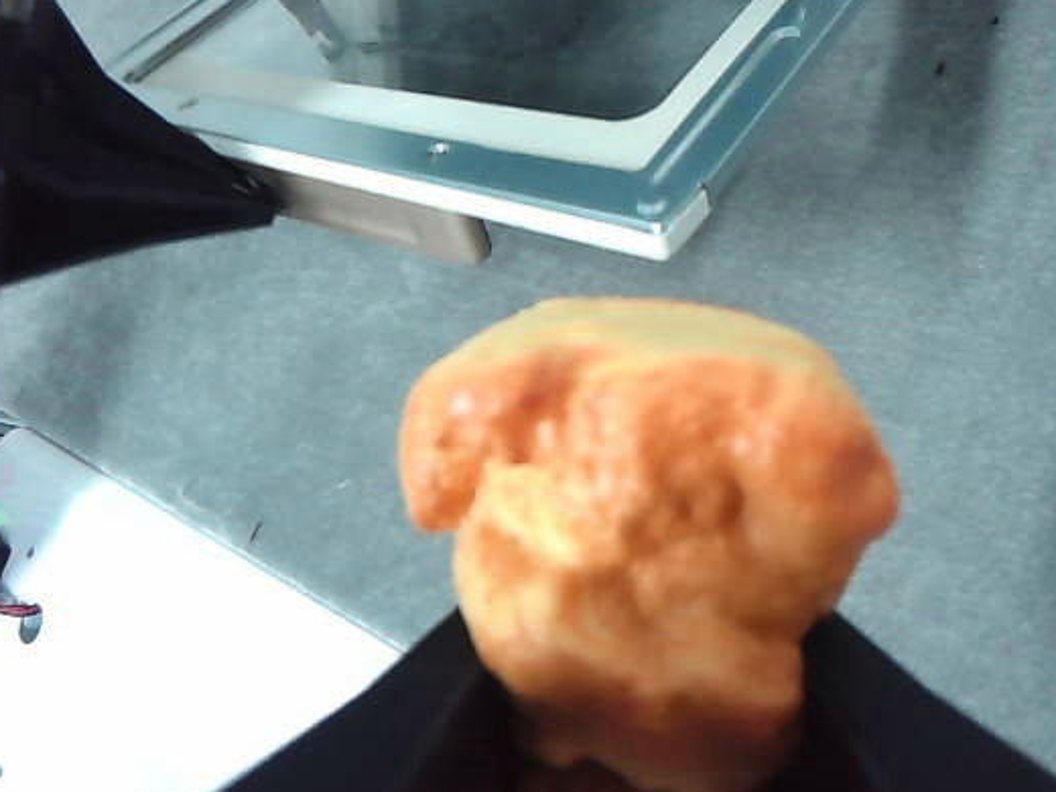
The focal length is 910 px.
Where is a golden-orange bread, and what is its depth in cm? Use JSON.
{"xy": [652, 510], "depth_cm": 8.0}
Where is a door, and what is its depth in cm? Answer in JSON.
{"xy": [663, 183], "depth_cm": 21.3}
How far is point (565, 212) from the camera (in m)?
0.216
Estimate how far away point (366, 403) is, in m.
0.397
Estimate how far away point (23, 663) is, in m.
0.463
